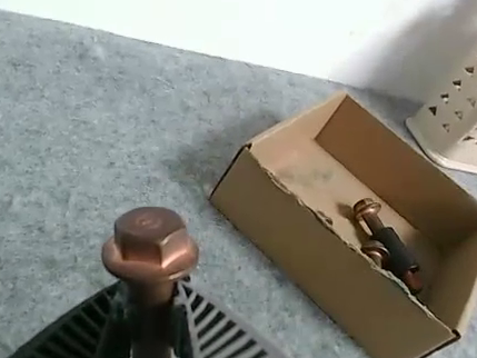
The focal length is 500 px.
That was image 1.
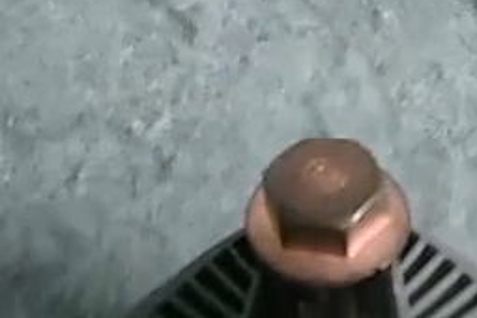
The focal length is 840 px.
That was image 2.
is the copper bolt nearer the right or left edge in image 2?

Right

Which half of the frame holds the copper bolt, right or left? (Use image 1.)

Left

